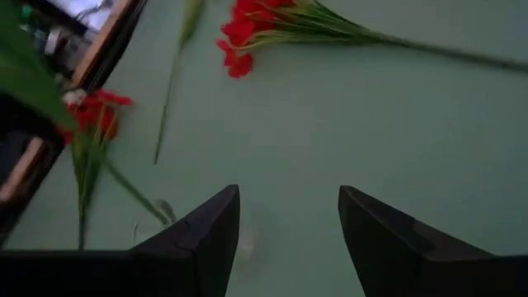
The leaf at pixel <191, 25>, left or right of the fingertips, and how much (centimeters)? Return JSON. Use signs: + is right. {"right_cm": -12.6}
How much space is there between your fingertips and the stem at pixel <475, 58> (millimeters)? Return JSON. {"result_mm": 203}
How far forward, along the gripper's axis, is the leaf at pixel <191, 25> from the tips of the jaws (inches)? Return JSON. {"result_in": 13.9}
